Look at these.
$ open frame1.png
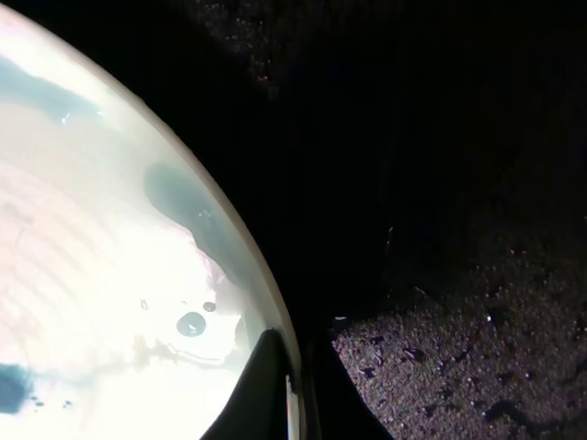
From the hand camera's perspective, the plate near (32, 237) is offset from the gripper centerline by 1.0 inches up.
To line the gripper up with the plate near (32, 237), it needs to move 2.3 inches to the left.
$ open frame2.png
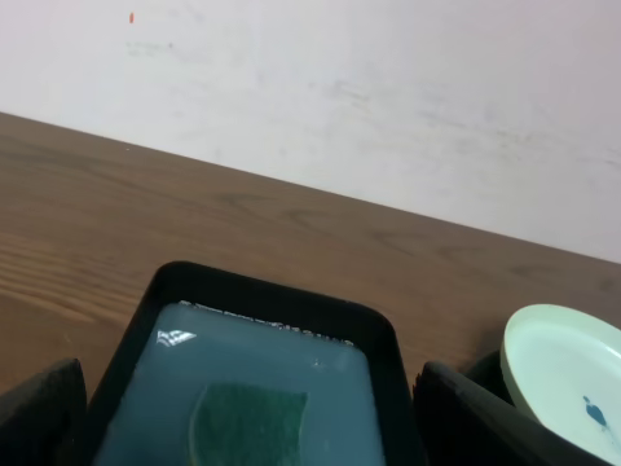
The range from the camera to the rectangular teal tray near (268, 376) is 11.9 inches.
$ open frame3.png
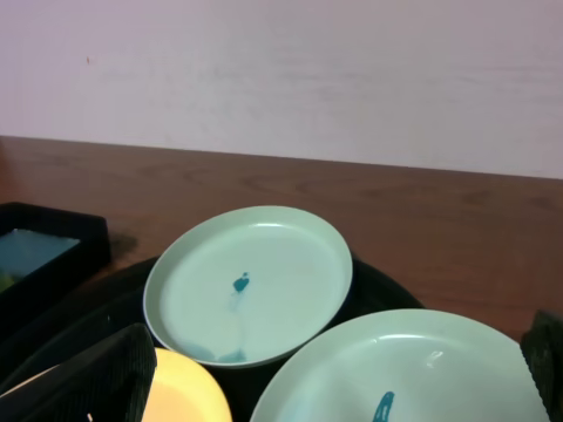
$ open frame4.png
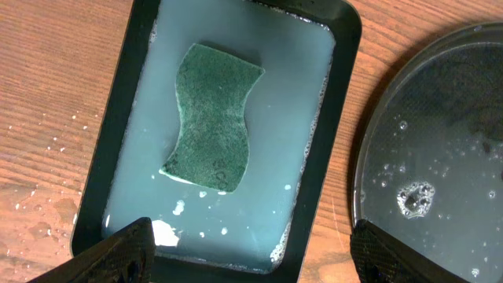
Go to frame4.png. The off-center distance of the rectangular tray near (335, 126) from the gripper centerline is 2.9 inches to the right.
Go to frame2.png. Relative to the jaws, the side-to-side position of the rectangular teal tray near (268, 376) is 0.5 inches to the right.
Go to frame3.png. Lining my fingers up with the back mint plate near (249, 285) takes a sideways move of 3.0 inches to the left.
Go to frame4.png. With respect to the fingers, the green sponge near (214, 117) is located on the left.
